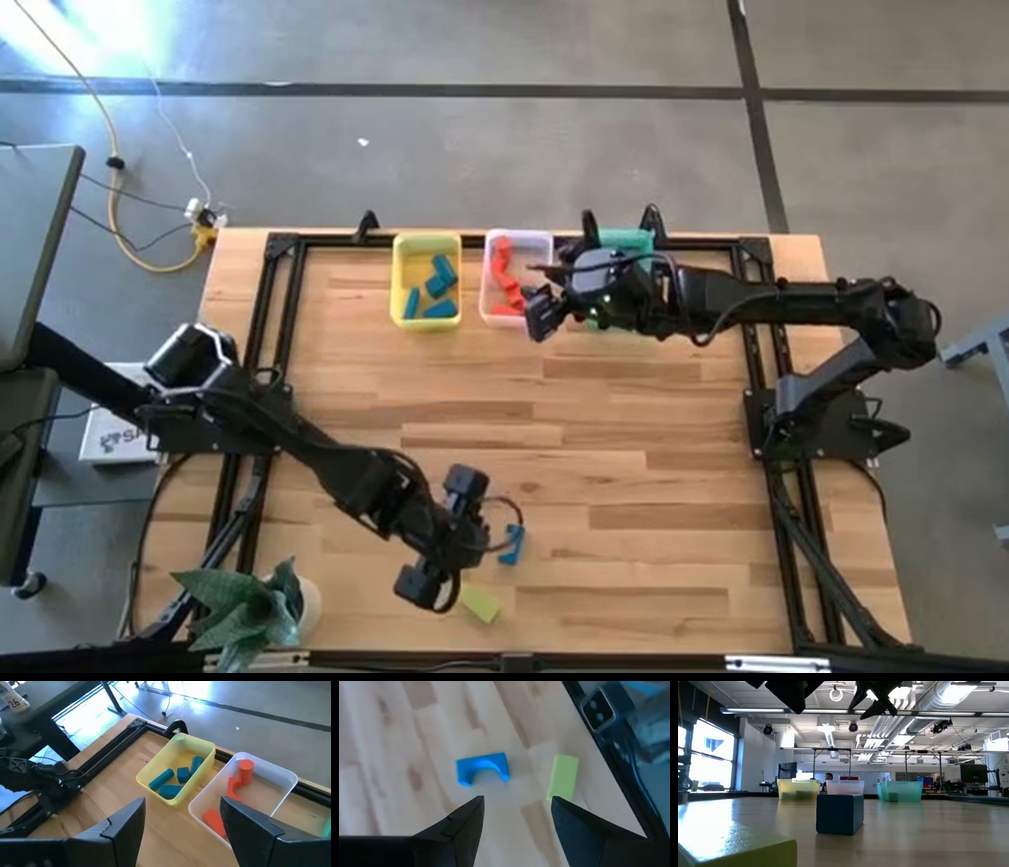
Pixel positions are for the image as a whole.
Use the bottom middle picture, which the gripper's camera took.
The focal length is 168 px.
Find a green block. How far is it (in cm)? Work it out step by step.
Position in the image: (562, 776)
Edge pixels: (550, 776), (575, 781)
Apparent size = √((575 − 550)² + (781 − 776)²) = 25 px
Physical size ≈ 3.1 cm
Distance = focal length × physical size / apparent size = 168 × 3.1 / 25 = 20.8 cm
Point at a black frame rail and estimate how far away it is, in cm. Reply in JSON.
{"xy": [608, 748], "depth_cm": 22.4}
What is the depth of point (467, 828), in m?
0.071
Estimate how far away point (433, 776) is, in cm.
22.8
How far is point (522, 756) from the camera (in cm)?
22.8
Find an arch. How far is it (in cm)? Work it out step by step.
Position in the image: (483, 760)
Edge pixels: (456, 773), (508, 766)
Apparent size = √((508 − 456)² + (773 − 766)²) = 52 px
Physical size ≈ 6.3 cm
Distance = focal length × physical size / apparent size = 168 × 6.3 / 52 = 20.4 cm
